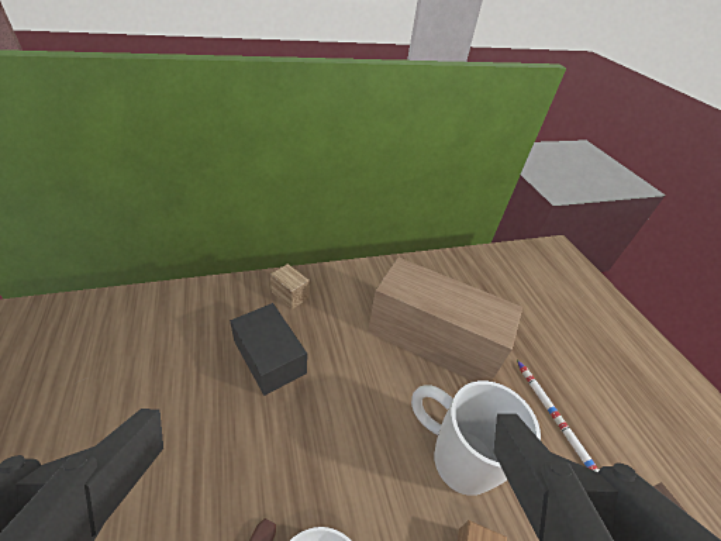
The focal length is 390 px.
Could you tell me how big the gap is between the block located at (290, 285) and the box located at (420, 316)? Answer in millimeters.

88 mm.

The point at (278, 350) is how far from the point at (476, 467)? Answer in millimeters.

206 mm.

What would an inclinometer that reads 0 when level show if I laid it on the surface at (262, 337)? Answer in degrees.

0 deg.

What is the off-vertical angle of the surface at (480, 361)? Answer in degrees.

0 deg.

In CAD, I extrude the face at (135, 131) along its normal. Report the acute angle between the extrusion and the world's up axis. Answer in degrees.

90 deg.

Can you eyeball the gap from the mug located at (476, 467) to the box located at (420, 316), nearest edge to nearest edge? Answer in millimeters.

53 mm.

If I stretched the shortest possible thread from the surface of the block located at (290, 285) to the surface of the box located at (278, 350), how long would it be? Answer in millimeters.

30 mm.

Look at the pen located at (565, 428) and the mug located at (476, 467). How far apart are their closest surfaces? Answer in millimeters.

81 mm.

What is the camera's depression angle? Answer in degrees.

44 deg.

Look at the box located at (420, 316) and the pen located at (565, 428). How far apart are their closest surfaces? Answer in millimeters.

22 mm.

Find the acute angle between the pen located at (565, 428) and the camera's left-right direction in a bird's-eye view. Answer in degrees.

72 deg.

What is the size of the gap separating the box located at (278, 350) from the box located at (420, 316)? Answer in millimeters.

88 mm.

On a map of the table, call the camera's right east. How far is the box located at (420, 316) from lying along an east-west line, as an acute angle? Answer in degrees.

27 deg.

